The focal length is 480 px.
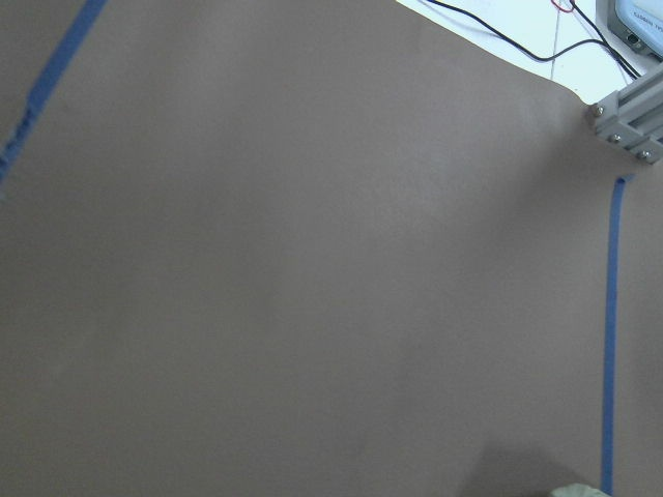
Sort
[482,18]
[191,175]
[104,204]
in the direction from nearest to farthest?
[104,204] < [191,175] < [482,18]

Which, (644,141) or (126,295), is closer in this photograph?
(126,295)

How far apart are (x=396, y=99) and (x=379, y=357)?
0.182m

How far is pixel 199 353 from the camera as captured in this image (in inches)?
9.91

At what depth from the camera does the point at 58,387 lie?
0.227 m

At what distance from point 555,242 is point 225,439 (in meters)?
0.268

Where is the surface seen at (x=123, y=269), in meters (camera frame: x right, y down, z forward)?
(-0.108, 0.010, 0.251)

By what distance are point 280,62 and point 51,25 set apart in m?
0.134

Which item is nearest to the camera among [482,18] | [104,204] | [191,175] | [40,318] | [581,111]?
[40,318]

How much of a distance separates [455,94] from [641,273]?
204mm

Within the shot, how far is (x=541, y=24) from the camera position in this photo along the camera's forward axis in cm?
59.8

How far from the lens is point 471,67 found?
14.94 inches

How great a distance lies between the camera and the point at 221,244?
0.272 m

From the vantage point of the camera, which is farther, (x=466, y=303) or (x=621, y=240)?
(x=621, y=240)

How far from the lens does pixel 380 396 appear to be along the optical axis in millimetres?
279

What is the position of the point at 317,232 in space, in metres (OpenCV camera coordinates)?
(-0.009, -0.012, 0.294)

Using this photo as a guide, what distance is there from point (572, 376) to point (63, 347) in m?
0.311

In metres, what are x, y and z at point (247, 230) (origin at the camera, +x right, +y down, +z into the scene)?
(-0.049, -0.012, 0.280)

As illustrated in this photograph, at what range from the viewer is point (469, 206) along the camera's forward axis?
34.0cm

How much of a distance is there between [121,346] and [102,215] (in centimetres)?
7.0

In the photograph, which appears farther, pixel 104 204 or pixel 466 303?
pixel 466 303

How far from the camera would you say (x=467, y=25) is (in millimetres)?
553

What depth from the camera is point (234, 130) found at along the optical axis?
0.295 meters
